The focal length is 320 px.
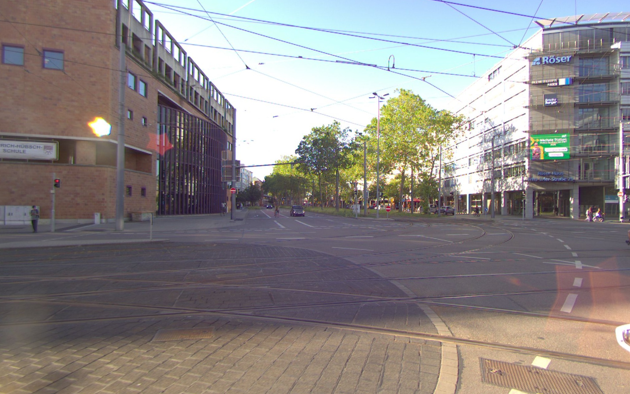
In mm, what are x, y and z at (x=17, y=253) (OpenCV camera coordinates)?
(-8400, 1540, 9242)

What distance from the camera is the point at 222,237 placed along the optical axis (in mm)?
13817

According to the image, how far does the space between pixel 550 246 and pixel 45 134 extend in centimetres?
3301

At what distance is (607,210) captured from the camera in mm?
43654

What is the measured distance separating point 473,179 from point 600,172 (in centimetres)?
1888

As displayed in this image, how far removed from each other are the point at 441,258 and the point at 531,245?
5407mm

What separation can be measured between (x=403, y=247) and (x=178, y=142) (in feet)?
108

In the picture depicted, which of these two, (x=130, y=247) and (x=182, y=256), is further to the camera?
(x=130, y=247)

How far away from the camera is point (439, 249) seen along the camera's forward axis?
35.7 feet

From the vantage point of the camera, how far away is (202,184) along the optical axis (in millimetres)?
41217

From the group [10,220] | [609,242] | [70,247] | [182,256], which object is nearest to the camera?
[182,256]

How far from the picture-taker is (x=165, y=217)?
30807 mm

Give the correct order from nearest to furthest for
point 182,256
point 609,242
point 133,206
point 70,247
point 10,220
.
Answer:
point 182,256, point 70,247, point 609,242, point 10,220, point 133,206

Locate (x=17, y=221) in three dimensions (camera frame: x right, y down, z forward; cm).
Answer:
(-2201, 177, 2422)

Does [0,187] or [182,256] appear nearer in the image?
[182,256]

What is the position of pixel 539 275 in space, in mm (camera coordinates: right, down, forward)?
(4789, 1619, 6881)

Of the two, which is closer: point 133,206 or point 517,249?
point 517,249

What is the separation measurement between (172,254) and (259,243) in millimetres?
3531

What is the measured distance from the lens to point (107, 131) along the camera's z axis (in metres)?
26.5

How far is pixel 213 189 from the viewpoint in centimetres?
4396

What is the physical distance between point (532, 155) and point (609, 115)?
9.90m

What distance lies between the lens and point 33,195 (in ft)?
81.8

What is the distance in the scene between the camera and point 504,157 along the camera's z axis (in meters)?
50.1
